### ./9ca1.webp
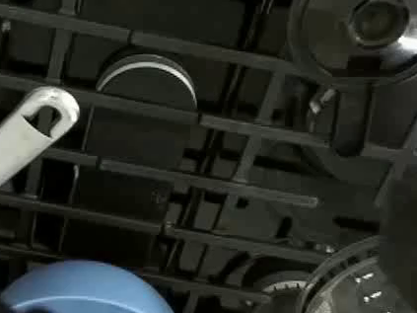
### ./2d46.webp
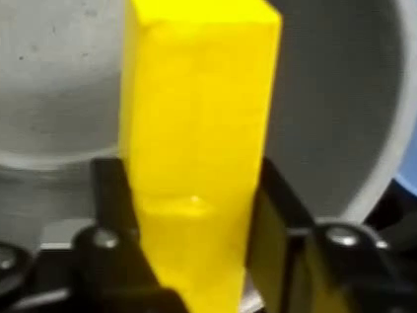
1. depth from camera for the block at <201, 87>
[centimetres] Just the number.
15.1
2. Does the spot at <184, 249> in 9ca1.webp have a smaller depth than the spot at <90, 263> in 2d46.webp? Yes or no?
No
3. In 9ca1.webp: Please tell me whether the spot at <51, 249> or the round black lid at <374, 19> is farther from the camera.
spot at <51, 249>
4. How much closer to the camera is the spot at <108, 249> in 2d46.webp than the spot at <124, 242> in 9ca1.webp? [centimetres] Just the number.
45.0
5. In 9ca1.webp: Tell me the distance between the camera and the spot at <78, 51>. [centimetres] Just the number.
48.4
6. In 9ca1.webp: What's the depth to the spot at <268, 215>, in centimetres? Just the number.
57.7
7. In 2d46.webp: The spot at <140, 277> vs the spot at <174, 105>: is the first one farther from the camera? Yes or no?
No
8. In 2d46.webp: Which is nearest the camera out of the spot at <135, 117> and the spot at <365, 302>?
spot at <365, 302>
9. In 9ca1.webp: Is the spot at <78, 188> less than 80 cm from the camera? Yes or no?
Yes
